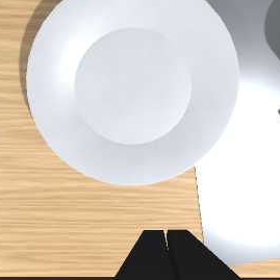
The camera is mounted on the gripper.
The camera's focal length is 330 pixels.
distance camera to pixel (110,127) = 37 centimetres
pixel (79,165) distance from lens = 37 centimetres
the plate located at (132,79) / pixel (79,165) distance = 11 centimetres
